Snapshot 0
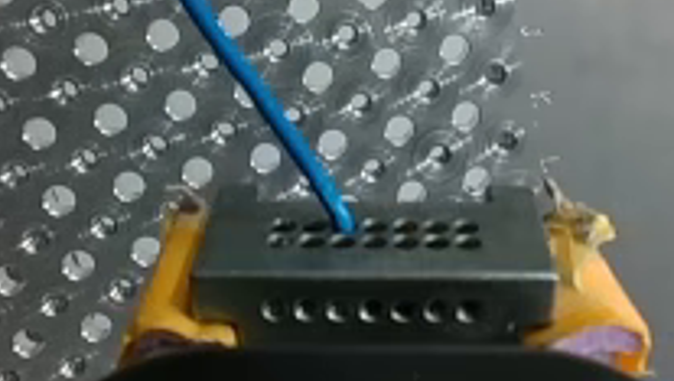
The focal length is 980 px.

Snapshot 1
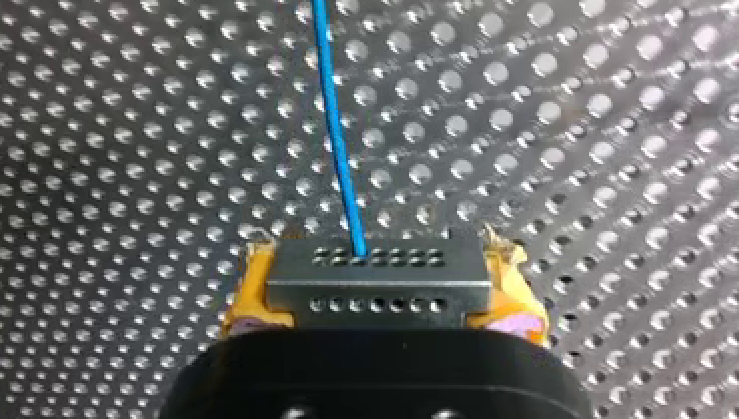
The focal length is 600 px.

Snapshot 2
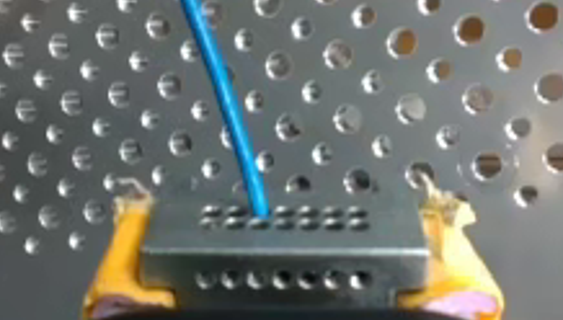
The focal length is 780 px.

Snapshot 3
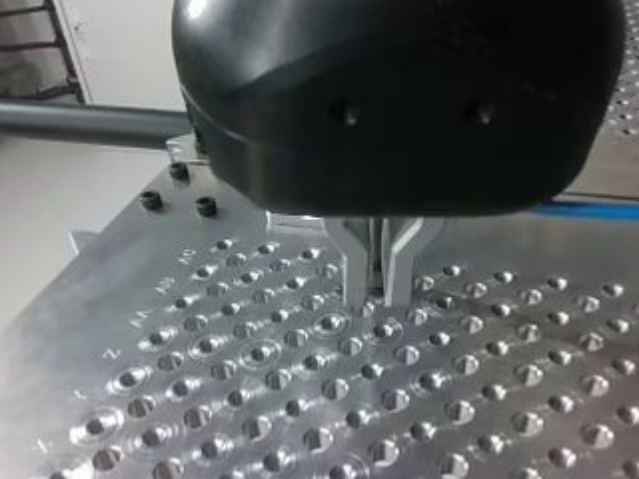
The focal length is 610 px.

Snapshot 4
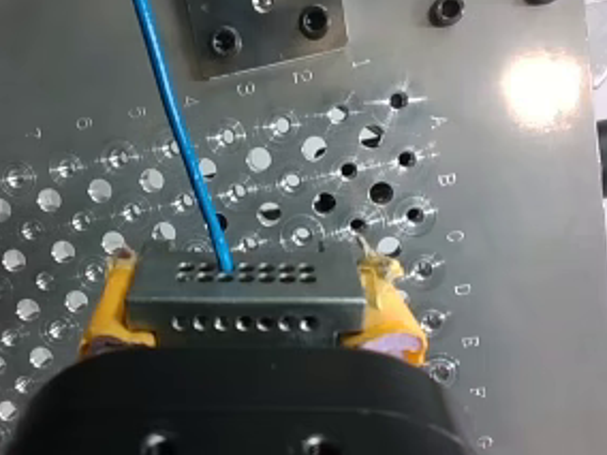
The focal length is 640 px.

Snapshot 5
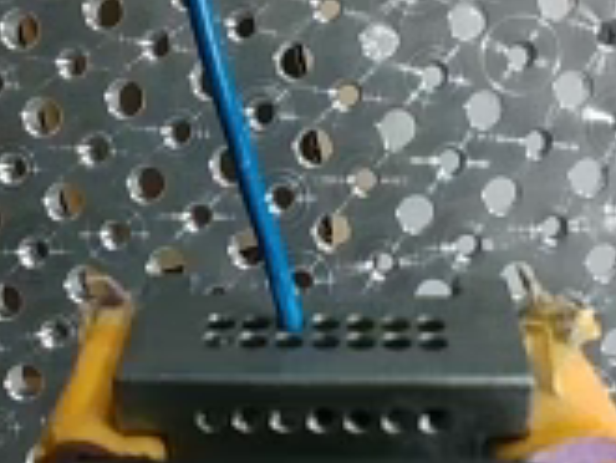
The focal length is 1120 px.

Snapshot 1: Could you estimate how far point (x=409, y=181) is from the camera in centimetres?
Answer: 28.7 cm
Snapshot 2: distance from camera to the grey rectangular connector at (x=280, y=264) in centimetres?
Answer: 11.0 cm
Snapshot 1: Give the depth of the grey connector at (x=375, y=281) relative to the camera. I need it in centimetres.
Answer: 11.1 cm
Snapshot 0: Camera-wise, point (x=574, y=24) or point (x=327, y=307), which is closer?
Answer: Point (x=327, y=307)
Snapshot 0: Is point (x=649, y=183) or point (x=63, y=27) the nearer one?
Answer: Point (x=63, y=27)
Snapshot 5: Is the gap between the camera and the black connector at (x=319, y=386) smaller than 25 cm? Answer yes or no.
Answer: Yes
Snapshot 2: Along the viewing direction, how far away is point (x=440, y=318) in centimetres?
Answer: 8.8 cm
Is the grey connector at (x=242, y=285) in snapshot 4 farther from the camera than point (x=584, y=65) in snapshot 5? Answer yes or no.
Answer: No
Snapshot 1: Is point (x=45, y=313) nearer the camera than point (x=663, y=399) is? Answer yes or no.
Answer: No
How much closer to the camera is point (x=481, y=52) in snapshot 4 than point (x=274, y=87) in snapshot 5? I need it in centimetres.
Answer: 3.7 cm
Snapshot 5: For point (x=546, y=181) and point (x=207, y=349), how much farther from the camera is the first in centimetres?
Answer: 15.5 cm
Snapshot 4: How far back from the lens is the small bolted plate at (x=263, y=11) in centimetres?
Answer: 22.1 cm
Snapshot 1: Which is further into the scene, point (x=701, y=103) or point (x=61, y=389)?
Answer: Point (x=61, y=389)
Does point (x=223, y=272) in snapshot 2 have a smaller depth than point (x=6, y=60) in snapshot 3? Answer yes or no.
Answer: Yes
